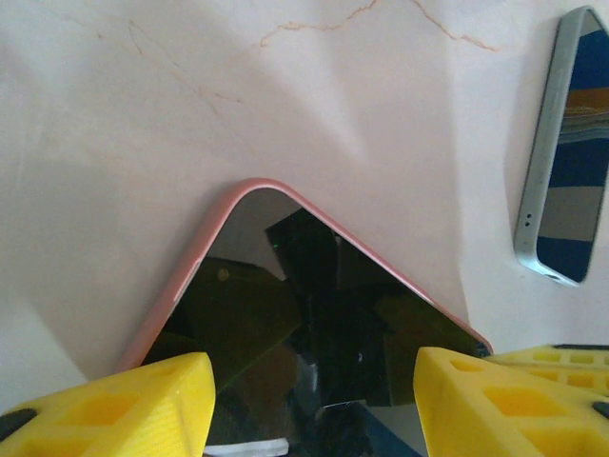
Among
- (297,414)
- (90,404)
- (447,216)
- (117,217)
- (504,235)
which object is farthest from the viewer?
(504,235)

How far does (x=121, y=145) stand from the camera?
0.090 m

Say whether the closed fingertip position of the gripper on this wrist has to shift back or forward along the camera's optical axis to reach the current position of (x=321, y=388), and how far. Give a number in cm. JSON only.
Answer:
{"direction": "forward", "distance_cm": 2.4}

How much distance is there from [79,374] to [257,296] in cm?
4.6

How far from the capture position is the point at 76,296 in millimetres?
87

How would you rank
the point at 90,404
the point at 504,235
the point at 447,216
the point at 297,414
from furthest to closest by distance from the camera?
the point at 504,235, the point at 447,216, the point at 297,414, the point at 90,404

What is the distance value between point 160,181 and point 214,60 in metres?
0.037

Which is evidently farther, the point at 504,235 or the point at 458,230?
the point at 504,235

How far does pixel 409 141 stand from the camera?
14.7 cm

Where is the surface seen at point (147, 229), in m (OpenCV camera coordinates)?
(-0.040, 0.001, 0.095)

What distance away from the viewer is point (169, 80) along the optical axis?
9.6cm

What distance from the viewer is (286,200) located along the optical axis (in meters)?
0.108

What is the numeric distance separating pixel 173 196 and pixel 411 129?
0.096 meters

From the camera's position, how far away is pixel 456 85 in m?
0.161

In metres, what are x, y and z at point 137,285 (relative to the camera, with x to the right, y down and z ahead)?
(-0.042, 0.014, 0.094)

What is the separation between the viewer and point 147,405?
6.5cm

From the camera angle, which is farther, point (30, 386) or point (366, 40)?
point (366, 40)

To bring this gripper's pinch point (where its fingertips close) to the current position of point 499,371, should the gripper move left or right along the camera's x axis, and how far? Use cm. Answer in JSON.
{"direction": "right", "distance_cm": 3.7}

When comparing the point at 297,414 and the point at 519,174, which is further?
the point at 519,174

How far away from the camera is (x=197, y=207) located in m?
0.102

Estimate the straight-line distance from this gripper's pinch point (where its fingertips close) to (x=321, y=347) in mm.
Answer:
24

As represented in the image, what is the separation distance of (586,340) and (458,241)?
16.8 centimetres

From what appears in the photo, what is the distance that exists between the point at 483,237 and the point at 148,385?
0.525 ft

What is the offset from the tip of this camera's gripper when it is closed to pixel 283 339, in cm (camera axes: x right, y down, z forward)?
(-0.8, -0.2, 1.6)

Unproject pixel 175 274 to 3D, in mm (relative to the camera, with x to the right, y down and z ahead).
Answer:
(-34, 12, 97)

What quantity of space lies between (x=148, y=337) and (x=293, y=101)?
0.079 meters

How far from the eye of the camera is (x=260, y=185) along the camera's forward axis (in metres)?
0.106
